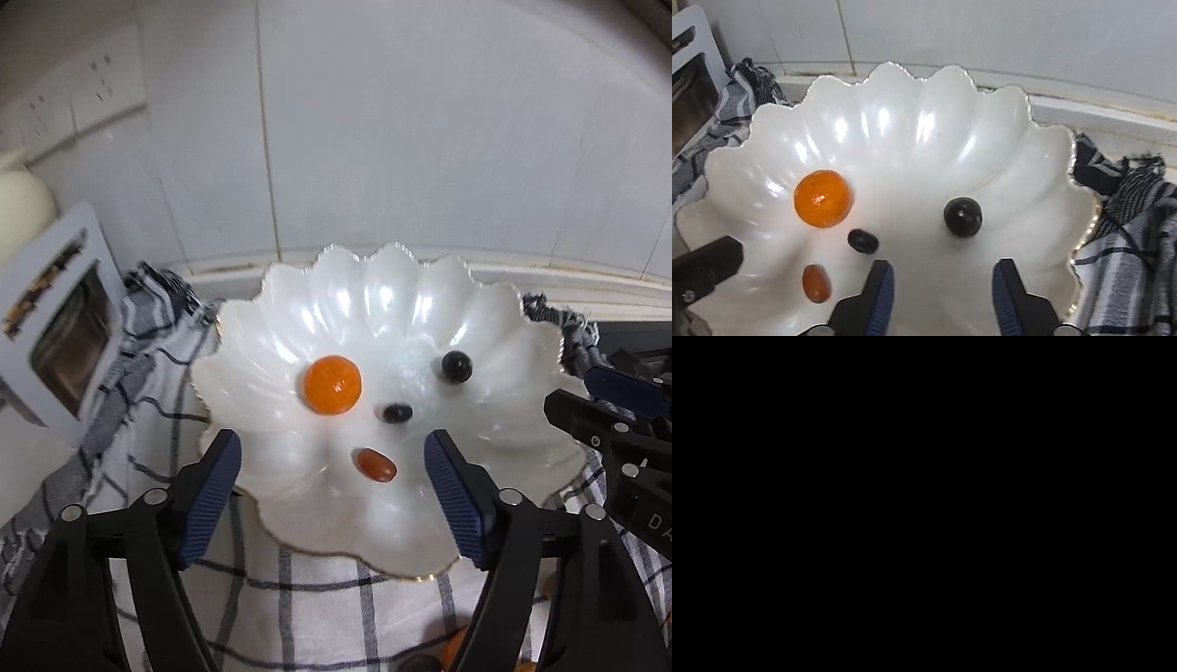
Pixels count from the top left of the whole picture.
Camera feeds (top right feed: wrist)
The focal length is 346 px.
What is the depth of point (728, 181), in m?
0.241
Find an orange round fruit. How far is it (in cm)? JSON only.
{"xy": [823, 198], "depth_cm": 24.2}
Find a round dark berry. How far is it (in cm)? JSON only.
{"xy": [963, 218], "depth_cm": 23.4}
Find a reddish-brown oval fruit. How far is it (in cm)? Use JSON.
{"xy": [815, 284], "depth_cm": 21.2}
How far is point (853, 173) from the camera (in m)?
0.296
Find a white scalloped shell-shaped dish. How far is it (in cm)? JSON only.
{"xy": [915, 121], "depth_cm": 30.7}
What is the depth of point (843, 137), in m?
0.302
